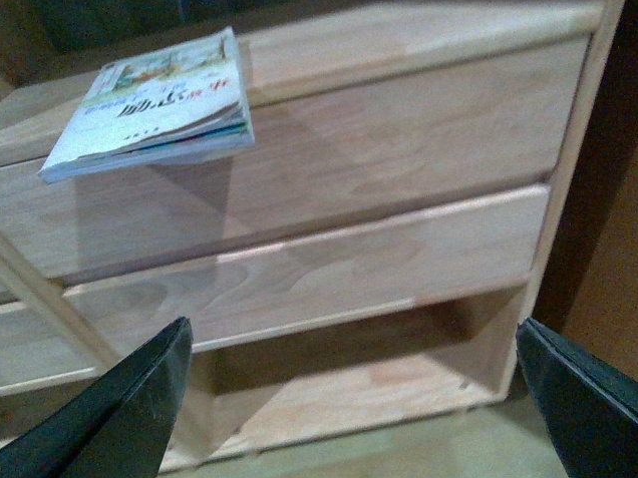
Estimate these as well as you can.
**How much farther from the camera is the surface at 273,421 than the surface at 467,111? Report lengths in centimeters. Tell me briefly.**
Roughly 48.6 centimeters.

**From the camera's viewpoint, is the surface at 51,286 closer in than the surface at 388,145? Reply YES or NO.**
NO.

**How far away does the surface at 85,216 sit from the point where this was shot? Report lengths in centimeters. Tell me briefly.**
The surface at 85,216 sits about 38.9 centimeters away.

**In this picture, how far from the camera is the surface at 337,53? Report lengths in centimeters. Tell me briefly.**
Approximately 35.1 centimeters.

**Find the real distance, not the image one, between the surface at 467,111 and the surface at 273,421. Report lengths in centimeters. Tell me briefly.**
Straight line: 74.1 centimeters.

**Estimate the distance between the camera and the surface at 41,210. Report lengths in centimeters. Tell me briefly.**
Depth: 37.8 centimeters.

